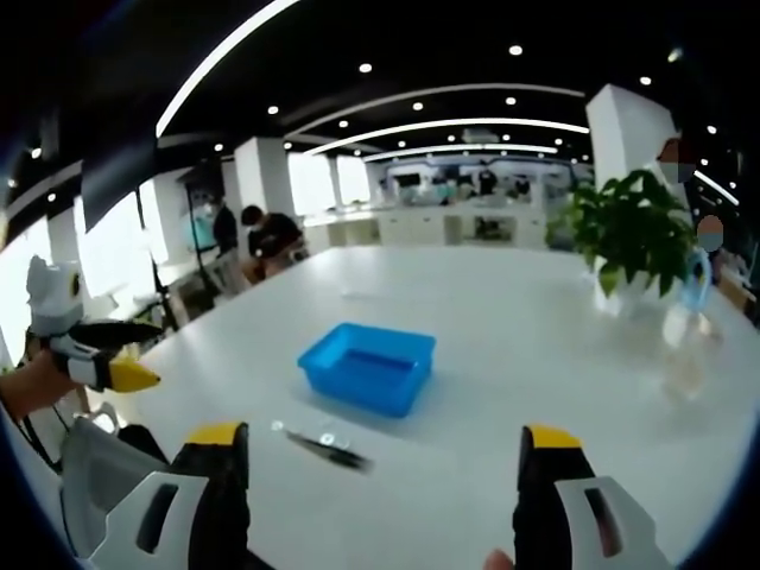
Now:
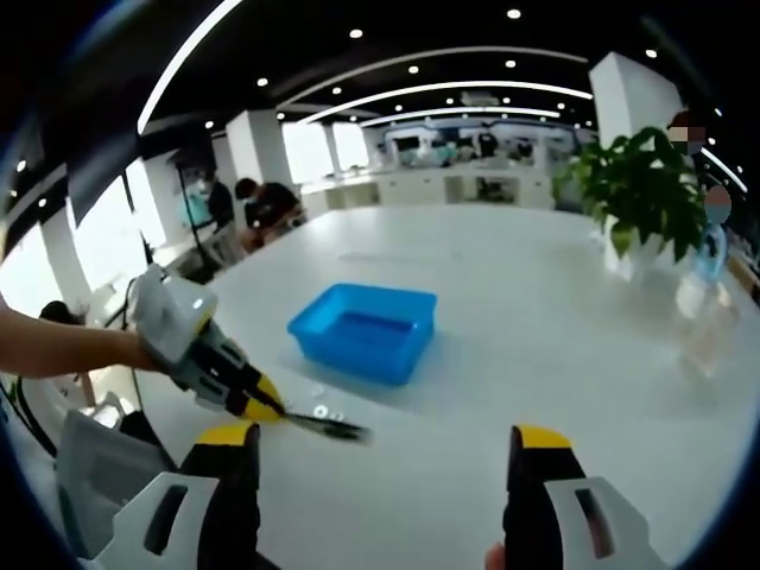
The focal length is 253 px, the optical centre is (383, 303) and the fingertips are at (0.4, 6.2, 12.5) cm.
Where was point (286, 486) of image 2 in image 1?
[294, 504]
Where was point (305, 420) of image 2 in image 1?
[312, 445]
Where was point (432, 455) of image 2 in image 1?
[431, 479]
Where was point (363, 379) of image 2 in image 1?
[367, 411]
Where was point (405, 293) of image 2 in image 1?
[406, 335]
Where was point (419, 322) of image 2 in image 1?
[419, 361]
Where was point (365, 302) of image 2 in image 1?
[369, 341]
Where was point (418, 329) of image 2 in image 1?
[418, 367]
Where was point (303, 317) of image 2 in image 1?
[312, 353]
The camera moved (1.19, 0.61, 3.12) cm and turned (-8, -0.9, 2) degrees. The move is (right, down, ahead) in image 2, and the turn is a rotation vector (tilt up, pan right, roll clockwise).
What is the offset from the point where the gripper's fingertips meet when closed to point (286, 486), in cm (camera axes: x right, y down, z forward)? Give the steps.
In image 1: (294, 504)
Lens distortion: too large to triangulate
Estimated depth ≈ 18.4 cm
Right of the camera ≈ -9.3 cm
Down from the camera ≈ 17.7 cm
From the fingertips = (right, down, depth) - fingertips = (-9.3, 17.7, 18.4) - (0.4, 6.2, 12.5) = (-9.7, 11.5, 5.9) cm
Between the fingers? no
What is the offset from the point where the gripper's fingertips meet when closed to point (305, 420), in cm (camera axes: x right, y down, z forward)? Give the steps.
In image 1: (312, 445)
Lens distortion: too large to triangulate
Estimated depth ≈ 25.1 cm
Right of the camera ≈ -8.6 cm
Down from the camera ≈ 13.1 cm
From the fingertips = (right, down, depth) - fingertips = (-8.6, 13.1, 25.1) - (0.4, 6.2, 12.5) = (-9.0, 6.9, 12.6) cm
Between the fingers? no
